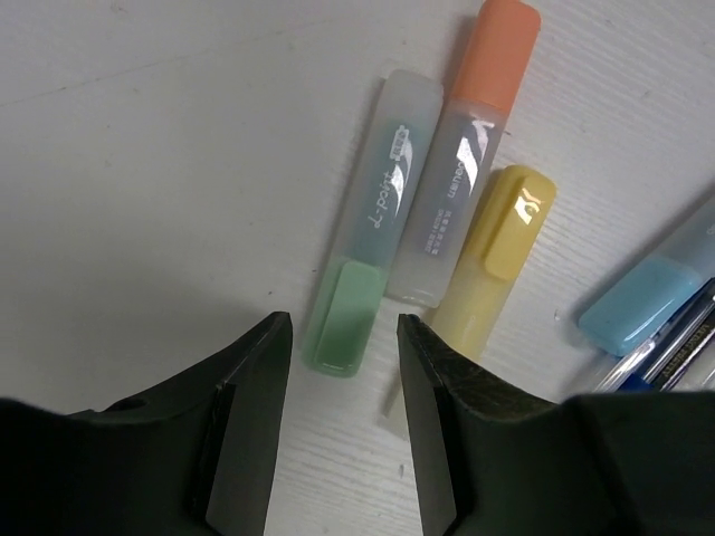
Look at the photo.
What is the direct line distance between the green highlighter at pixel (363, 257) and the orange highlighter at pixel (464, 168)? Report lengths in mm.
About 51 millimetres
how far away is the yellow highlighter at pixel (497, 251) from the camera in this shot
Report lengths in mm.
About 166 millimetres
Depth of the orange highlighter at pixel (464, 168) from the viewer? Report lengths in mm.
About 166 millimetres
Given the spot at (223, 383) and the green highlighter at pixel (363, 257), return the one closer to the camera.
The spot at (223, 383)
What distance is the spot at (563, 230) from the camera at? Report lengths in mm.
About 185 millimetres
